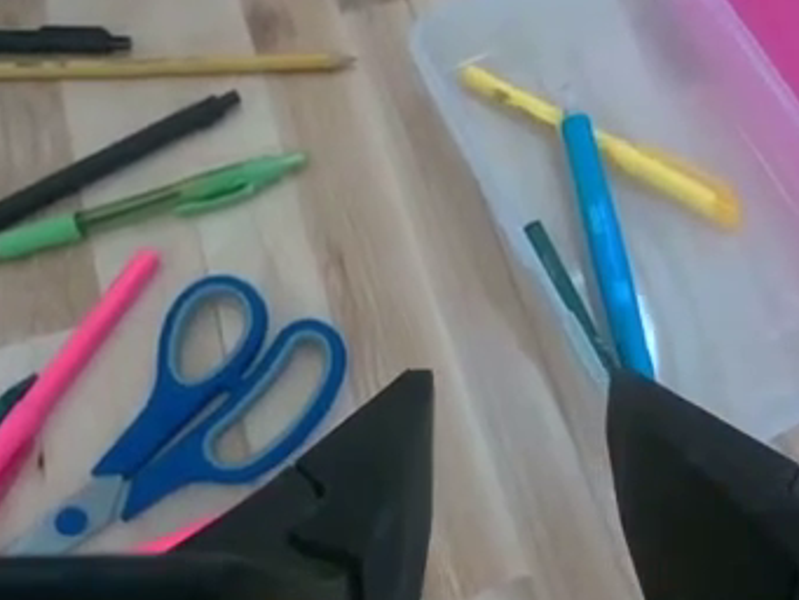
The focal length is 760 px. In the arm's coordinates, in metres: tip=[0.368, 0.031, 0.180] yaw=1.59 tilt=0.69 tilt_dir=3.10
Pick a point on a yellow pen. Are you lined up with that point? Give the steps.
Yellow pen: pixel (610, 146)
Spot straight below the gripper: (453, 483)
Error right in the image ≈ 0.069 m
Error up in the image ≈ 0.143 m
Image right, in the arm's axes = (cos(yaw), sin(yaw)) = (cos(1.59), sin(1.59)) = (-0.019, 1.000)
Image up, in the arm's axes = (-sin(yaw), cos(yaw)) = (-1.000, -0.019)
Move = error right × image right + error up × image up = 0.069 × (-0.019, 1.000) + 0.143 × (-1.000, -0.019) = (-0.144, 0.066) m
Goal = tip + move = (0.368, 0.031) + (-0.144, 0.066) = (0.224, 0.097) m
Length of the move = √((-0.144)² + 0.066²) = 0.158 m
Lined up (within 0.02 m)? 0.158 ≥ 0.02, so no
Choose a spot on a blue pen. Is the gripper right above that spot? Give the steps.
Blue pen: pixel (603, 244)
Spot straight below the gripper: (453, 483)
Error right in the image ≈ 0.061 m
Error up in the image ≈ 0.094 m
Image right, in the arm's axes = (cos(yaw), sin(yaw)) = (cos(1.59), sin(1.59)) = (-0.019, 1.000)
Image up, in the arm's axes = (-sin(yaw), cos(yaw)) = (-1.000, -0.019)
Move = error right × image right + error up × image up = 0.061 × (-0.019, 1.000) + 0.094 × (-1.000, -0.019) = (-0.095, 0.059) m
Goal = tip + move = (0.368, 0.031) + (-0.095, 0.059) = (0.273, 0.090) m
Length of the move = √((-0.095)² + 0.059²) = 0.112 m
Lined up (within 0.02 m)? 0.112 ≥ 0.02, so no
